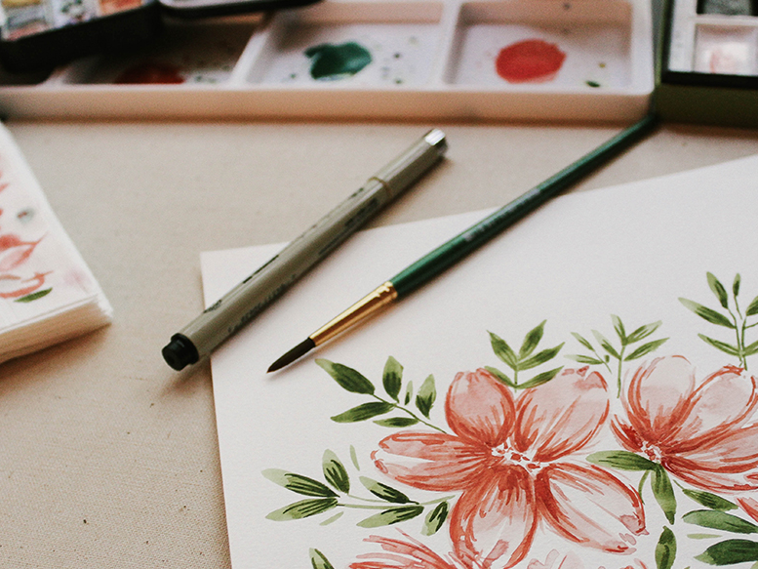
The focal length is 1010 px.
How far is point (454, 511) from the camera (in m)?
0.297
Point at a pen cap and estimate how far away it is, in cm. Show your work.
Pixel: (413, 163)
Edge pixels: (384, 186), (444, 135)
Span in the image = sqrt((444 - 384)^2 + (186 - 135)^2) = 79 px
True span ≈ 3.1 cm
Depth = focal length * true span / span in the image = 1010 * 3.1 / 79 = 39.6 cm
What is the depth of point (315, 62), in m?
0.459
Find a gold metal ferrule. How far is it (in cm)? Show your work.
Pixel: (356, 312)
Edge pixels: (313, 341), (395, 288)
Span in the image = sqrt((395 - 313)^2 + (341 - 288)^2) = 98 px
True span ≈ 3.3 cm
Depth = focal length * true span / span in the image = 1010 * 3.3 / 98 = 34.0 cm
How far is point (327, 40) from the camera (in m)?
0.472
